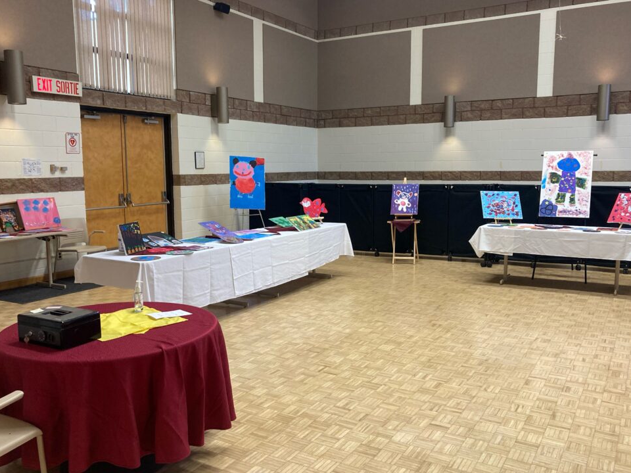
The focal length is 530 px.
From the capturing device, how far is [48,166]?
6744 mm

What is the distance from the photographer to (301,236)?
249 inches

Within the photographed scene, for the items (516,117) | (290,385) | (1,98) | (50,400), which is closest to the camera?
(50,400)

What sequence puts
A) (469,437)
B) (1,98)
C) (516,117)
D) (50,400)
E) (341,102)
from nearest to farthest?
(50,400)
(469,437)
(1,98)
(516,117)
(341,102)

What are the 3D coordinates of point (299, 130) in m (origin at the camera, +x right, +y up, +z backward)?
(-0.35, 2.32, -11.56)

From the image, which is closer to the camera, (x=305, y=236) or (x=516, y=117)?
(x=305, y=236)

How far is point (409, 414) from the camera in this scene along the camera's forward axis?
3294 millimetres

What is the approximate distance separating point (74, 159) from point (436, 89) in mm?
6864

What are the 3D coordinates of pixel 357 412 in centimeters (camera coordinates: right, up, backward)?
(26, -110, -331)

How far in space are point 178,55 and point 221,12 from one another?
135 cm

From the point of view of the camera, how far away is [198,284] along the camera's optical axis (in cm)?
475

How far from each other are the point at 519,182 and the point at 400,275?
381 centimetres

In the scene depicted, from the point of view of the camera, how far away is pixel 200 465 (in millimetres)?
2720

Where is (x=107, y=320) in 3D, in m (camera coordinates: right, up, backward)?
(-1.10, -0.45, -2.80)

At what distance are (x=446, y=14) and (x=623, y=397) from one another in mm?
8671

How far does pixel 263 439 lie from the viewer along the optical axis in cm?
299

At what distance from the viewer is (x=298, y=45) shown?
1125cm

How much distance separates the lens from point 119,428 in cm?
224

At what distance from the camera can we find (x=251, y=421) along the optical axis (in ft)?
10.5

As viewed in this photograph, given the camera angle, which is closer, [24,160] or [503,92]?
[24,160]

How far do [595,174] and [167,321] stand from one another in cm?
879

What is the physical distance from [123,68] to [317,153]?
538cm
